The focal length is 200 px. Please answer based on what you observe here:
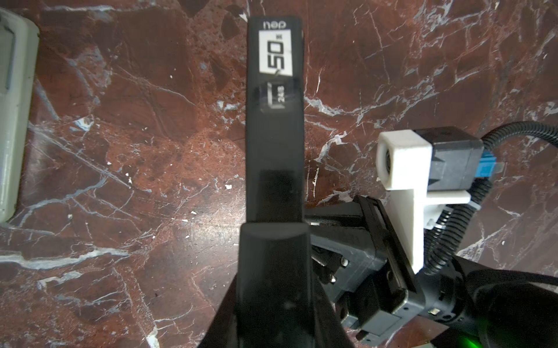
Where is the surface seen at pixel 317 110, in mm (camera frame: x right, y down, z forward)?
(39, -59, 194)

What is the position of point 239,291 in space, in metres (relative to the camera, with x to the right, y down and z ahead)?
(-0.013, 0.038, 0.067)

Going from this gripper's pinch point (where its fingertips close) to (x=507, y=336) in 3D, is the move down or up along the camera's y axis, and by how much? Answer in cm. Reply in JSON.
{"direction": "down", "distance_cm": 4.4}

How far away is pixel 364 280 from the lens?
146mm

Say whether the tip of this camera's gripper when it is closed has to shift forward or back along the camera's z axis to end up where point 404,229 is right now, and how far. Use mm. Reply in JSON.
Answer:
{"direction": "forward", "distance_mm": 42}

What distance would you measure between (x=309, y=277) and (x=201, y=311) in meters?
0.222

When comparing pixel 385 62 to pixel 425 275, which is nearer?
pixel 425 275

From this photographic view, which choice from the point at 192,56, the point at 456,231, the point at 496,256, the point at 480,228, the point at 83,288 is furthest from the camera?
the point at 496,256

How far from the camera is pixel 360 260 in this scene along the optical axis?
0.138 metres

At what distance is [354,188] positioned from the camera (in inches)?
8.94

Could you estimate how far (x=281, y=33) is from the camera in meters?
0.080

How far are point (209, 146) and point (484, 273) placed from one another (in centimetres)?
24.4

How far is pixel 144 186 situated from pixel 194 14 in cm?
14.3

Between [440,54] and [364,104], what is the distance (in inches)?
3.79

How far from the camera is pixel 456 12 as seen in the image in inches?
7.79

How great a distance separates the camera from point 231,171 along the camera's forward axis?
19.2 cm

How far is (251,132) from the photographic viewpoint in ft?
0.248

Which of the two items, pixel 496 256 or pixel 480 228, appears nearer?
pixel 480 228

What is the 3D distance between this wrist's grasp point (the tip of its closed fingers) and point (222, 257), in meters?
0.140

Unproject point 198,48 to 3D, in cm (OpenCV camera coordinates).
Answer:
(-6.5, -9.6, 16.0)

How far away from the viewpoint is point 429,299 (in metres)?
0.144

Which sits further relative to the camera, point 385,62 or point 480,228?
point 480,228

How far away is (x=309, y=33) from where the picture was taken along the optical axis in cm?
17.5

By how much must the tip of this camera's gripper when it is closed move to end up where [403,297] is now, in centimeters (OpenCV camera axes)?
(7.8, 2.1, 2.6)

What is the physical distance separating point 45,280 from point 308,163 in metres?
0.271

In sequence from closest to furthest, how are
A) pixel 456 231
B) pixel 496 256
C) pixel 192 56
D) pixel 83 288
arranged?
1. pixel 456 231
2. pixel 192 56
3. pixel 83 288
4. pixel 496 256

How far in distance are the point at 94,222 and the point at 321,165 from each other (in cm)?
22.3
